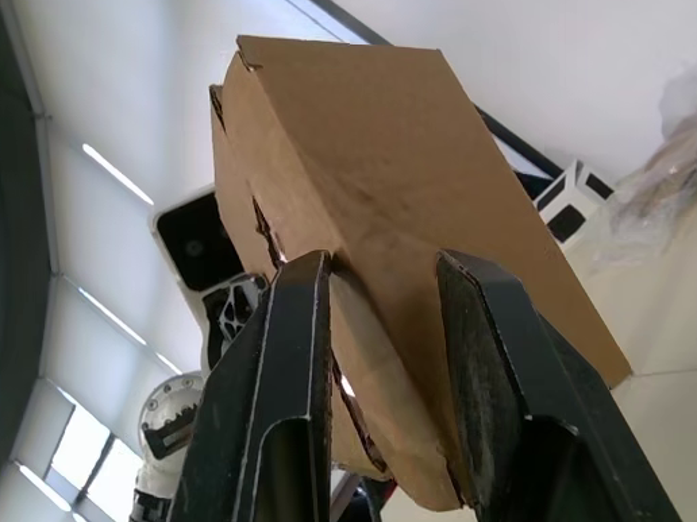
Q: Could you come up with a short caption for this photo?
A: A robot gripper holds a worn piece of brown cardboard packaging.
Q: From the camera's viewpoint, is the point at (553, 304) closer in than the point at (350, 325)? (Y/N)
A: N
Q: Estimate the camera's range to the box at (377, 145).
A: about 118 mm
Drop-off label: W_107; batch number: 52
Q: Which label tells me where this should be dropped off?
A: The drop-off label is W_107.
Q: The point at (238, 265) is how far from the camera?
A: about 245 mm
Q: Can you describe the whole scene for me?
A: Two scuffed black gripper jaws reach up from the bottom of the view around a brown cardboard box with ragged edges. Behind it on the left are white and black pieces of machinery, bright strips of light and a bright window-like area. On the right are pale surfaces, a white object with dark openings and some crumpled clear plastic.
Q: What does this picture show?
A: It shows a torn brown cardboard box between two dark gripper jaws, with white and black equipment and a pale room behind it.
